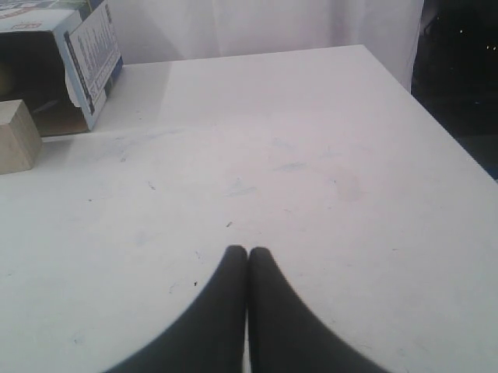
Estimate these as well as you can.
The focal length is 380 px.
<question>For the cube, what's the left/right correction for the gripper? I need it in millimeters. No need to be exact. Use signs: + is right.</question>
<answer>-213</answer>
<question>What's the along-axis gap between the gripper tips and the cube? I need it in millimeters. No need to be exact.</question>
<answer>248</answer>
